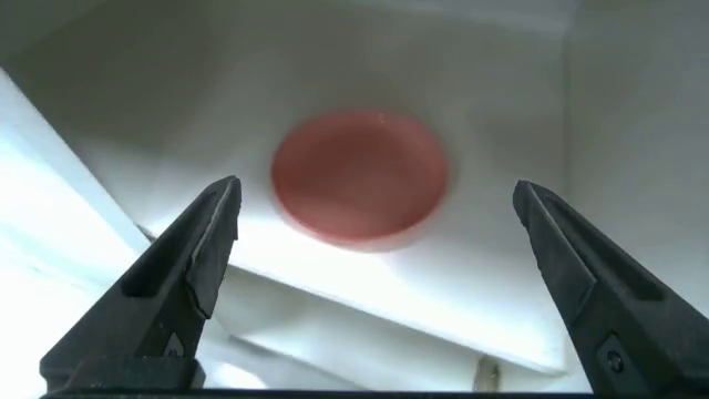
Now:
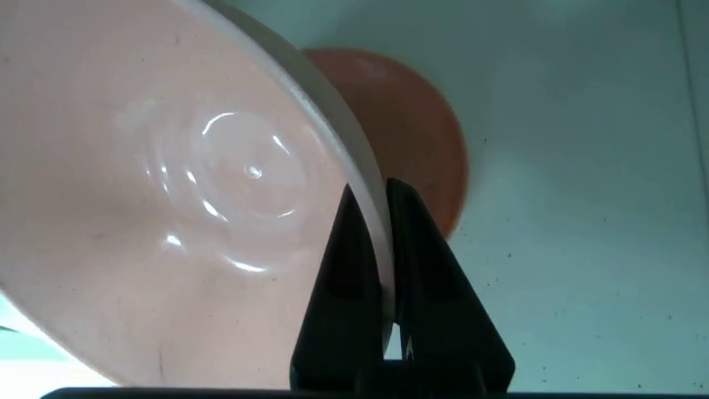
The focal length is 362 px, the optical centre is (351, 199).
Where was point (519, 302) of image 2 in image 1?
[465, 248]
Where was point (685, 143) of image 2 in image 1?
[560, 187]
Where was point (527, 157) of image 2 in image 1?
[478, 183]
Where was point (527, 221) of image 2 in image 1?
[474, 212]
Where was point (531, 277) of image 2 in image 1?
[472, 238]
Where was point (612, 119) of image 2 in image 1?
[525, 171]
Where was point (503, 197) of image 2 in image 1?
[462, 200]
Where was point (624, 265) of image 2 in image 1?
[521, 238]
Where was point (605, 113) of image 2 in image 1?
[522, 168]
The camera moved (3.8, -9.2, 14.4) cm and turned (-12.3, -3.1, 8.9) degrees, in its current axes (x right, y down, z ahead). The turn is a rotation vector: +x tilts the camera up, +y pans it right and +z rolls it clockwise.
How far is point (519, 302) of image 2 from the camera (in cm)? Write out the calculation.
Match in image 1: (465, 248)
Lens distortion: small
With the camera's turn undone = (465, 248) rotated by (12.3, 3.1, -8.9) degrees = (487, 150)
Disparity in y = 150 - 302 = -152 px
Pixels from centre = 150 - 199 = -49 px
Depth = (focal length × move down - pixels from centre × move ahead) / disparity = (362 × (-9.2) - (-49) × 14.4) / (-152) = (-3330.4 - (-705.6)) / (-152) = -2624.8 / (-152) = 17.3 cm
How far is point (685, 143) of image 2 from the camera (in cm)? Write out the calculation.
Match in image 1: (560, 187)
Lens distortion: small
With the camera's turn undone = (560, 187) rotated by (12.3, 3.1, -8.9) degrees = (585, 69)
Disparity in x = 585 - 685 = -100 px
Pixels from centre = 585 - 351 = 234 px
Depth = (focal length × move right - pixels from centre × move ahead) / disparity = (362 × 3.8 - 234 × 14.4) / (-100) = (1375.6 - 3369.6) / (-100) = -1994 / (-100) = 19.9 cm
